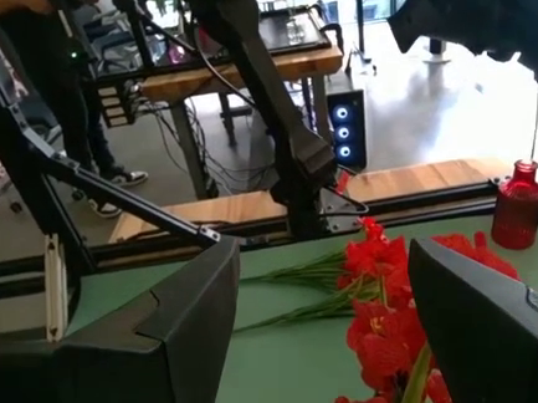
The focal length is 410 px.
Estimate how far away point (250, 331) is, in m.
0.526
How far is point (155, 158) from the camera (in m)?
2.825
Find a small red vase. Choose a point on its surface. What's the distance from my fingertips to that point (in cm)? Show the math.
Where the fingertips would meet: at (334, 259), depth: about 10.9 cm
Small red vase: at (519, 195), depth: about 55.8 cm
Forward = object depth - fingertip depth = 55.8 - 10.9 = 44.9 cm
Right of the fingertips: about 30.2 cm
Down from the fingertips: about -1.1 cm
Distance = sqrt(forward^2 + right^2 + down^2) = sqrt(44.9^2 + 30.2^2 + (-1.1)^2) = 54.1 cm
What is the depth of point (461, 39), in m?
0.368
